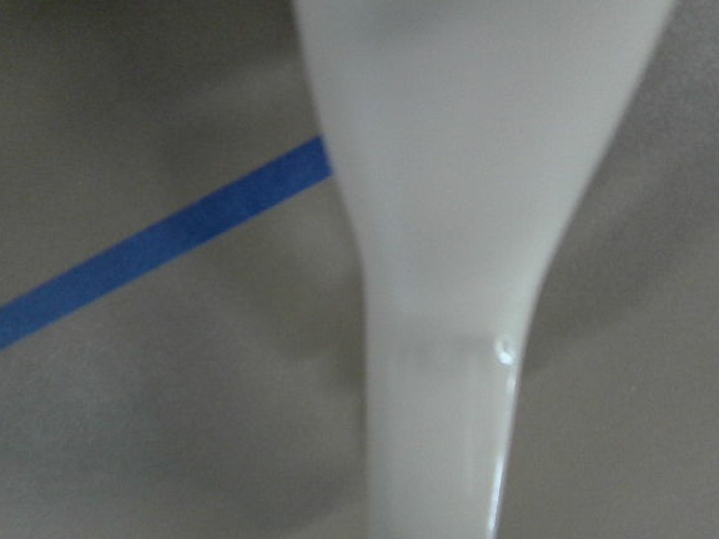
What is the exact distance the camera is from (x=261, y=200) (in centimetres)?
14.2

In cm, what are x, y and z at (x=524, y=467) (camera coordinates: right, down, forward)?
(5.3, 6.3, 18.3)

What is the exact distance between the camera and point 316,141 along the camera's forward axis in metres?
0.137

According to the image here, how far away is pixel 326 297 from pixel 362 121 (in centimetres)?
4.9

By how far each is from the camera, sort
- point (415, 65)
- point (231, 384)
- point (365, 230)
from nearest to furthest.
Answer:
point (415, 65), point (365, 230), point (231, 384)

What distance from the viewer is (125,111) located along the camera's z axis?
5.20 inches

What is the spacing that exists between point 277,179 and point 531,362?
0.089 m

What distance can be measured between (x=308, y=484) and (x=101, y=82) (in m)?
0.127

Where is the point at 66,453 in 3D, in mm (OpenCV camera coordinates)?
(-86, 54, 169)

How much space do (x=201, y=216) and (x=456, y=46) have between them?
7.1 cm

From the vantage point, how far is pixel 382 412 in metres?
0.157

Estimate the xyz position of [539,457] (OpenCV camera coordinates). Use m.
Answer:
(0.057, 0.060, 0.182)

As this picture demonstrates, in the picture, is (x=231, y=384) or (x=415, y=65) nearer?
(x=415, y=65)

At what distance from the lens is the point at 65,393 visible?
0.161 m

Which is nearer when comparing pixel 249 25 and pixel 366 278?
pixel 249 25

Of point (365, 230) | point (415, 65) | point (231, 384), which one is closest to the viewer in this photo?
point (415, 65)

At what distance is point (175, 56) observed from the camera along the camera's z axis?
12.8 cm

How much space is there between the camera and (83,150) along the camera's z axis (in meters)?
0.135

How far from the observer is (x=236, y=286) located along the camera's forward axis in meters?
0.151

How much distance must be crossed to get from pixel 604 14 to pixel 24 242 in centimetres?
14.5

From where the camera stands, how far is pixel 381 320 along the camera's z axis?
0.151 metres

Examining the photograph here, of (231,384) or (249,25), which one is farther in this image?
(231,384)

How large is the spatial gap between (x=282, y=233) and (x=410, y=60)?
52 millimetres
